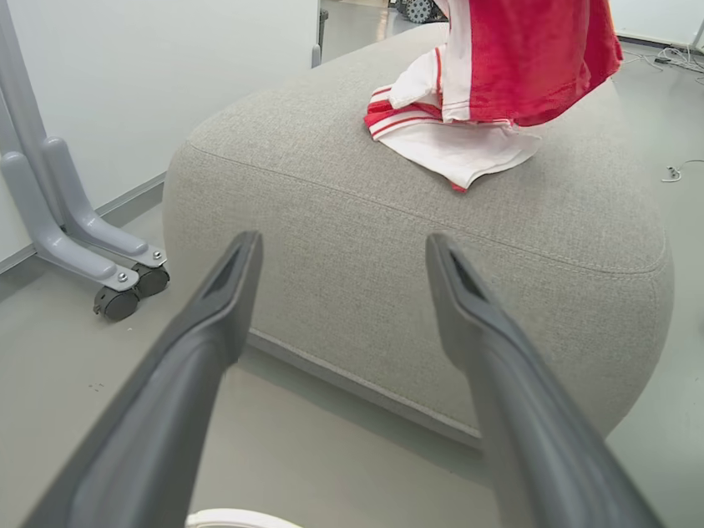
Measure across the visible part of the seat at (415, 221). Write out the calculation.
True span ≈ 51.0 cm
Edge pixels: (181, 143), (672, 307)
Apparent span = sqrt((672 - 181)^2 + (307 - 143)^2) = 518 px
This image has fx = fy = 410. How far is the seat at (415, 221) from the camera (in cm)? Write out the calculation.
Depth = focal length * true span / apparent span = 410 * 51.0 / 518 = 40.4 cm
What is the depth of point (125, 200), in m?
0.823
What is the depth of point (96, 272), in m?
0.636
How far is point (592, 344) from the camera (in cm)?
33.3
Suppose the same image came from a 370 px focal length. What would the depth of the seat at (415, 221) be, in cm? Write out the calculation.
Depth = focal length * true span / apparent span = 370 * 51.0 / 518 = 36.4 cm
